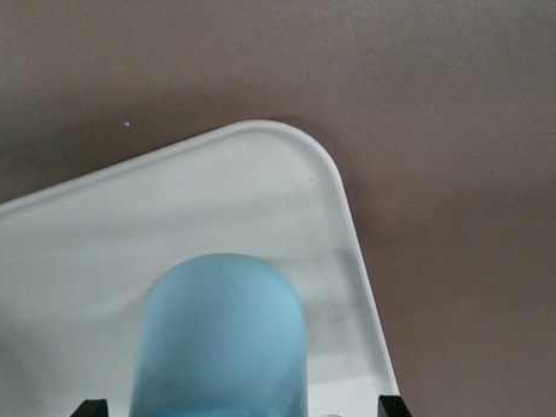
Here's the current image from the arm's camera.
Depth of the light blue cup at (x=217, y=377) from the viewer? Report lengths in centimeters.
Roughly 13.3cm

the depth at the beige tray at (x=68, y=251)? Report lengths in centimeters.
Roughly 19.3cm

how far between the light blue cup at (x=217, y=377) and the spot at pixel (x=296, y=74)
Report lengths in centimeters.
Roughly 11.6cm

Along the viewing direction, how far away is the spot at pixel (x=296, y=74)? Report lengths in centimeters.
Roughly 18.3cm

